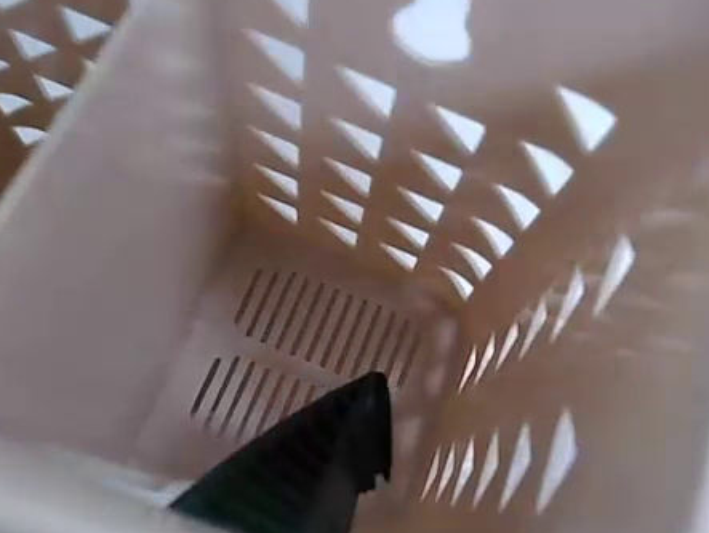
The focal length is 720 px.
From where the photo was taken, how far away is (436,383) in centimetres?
21.7

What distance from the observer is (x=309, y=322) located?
0.738 feet

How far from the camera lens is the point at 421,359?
0.219 meters

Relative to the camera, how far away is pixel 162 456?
0.215m

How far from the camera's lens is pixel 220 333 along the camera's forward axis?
224 mm

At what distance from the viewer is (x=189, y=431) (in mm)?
218
